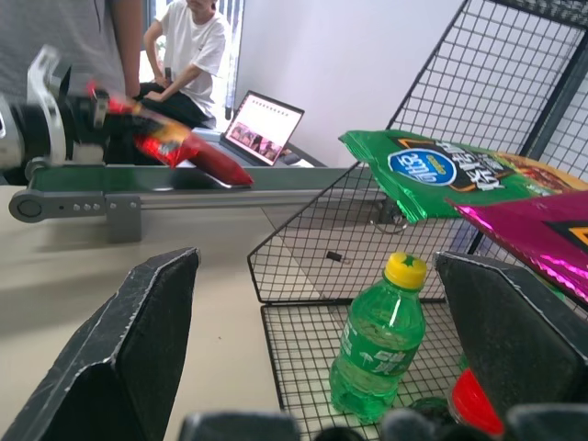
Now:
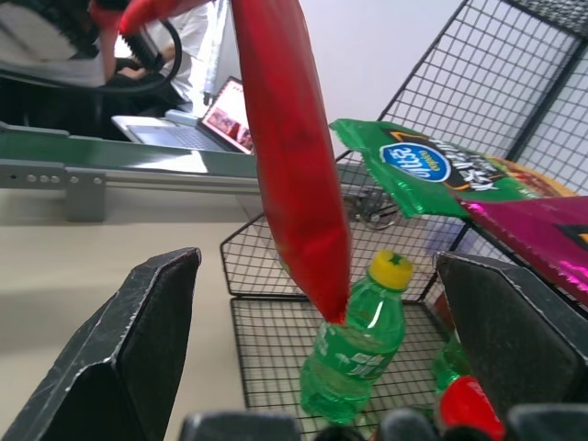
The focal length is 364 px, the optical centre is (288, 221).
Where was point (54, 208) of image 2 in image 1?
[97, 232]
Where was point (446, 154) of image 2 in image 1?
[452, 157]
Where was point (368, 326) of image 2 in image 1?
[388, 325]
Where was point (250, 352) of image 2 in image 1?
[282, 355]
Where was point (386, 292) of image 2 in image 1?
[402, 292]
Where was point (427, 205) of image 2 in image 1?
[431, 209]
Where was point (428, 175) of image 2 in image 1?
[435, 179]
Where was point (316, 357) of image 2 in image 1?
[342, 357]
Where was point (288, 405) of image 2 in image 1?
[319, 404]
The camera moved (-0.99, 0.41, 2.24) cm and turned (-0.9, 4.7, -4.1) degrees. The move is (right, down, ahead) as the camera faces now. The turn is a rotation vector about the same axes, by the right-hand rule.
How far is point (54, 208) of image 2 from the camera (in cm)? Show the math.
Same point in image 1: (97, 232)
Lens distortion: small
With the camera's turn undone = (97, 232) rotated by (0.9, -4.7, 4.1) degrees = (57, 211)
Parallax in x = 57 − 54 = 3 px, too small to triangulate
Depth by eye ≈ 43.3 cm
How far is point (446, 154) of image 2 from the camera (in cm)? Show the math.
Same point in image 1: (452, 157)
Lens distortion: small
With the camera's turn undone = (452, 157) rotated by (0.9, -4.7, 4.1) degrees = (422, 164)
Parallax in x = 422 − 446 = -24 px
Pixels from centre = 422 − 288 = 134 px
Depth = (focal length × move right − pixels from centre × move ahead) / parallax = (364 × (-0.99) − 134 × 2.24) / (-24) = (-360.36 − 300.16) / (-24) = -660.52 / (-24) = 27.5 cm
